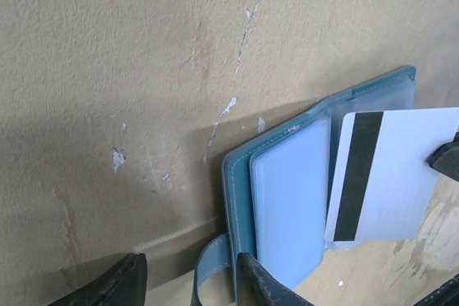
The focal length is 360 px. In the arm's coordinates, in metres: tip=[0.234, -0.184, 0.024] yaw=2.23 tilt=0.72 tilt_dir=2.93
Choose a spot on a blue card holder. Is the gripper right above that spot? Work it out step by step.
Blue card holder: at (386, 92)
Going straight down, the gripper lands at: (169, 243)
Error right in the picture ≈ 0.131 m
Error up in the picture ≈ 0.062 m
Picture right, in the arm's axes = (cos(yaw), sin(yaw)) = (cos(2.23), sin(2.23)) = (-0.612, 0.790)
Picture up, in the arm's axes = (-sin(yaw), cos(yaw)) = (-0.790, -0.612)
Move = error right · picture right + error up · picture up = 0.131 · (-0.612, 0.790) + 0.062 · (-0.790, -0.612) = (-0.129, 0.066) m
Target = tip + move = (0.234, -0.184) + (-0.129, 0.066) = (0.105, -0.118) m
Length of the move = √((-0.129)² + 0.066²) = 0.145 m
Lined up (within 0.02 m)? 0.145 ≥ 0.02, so no
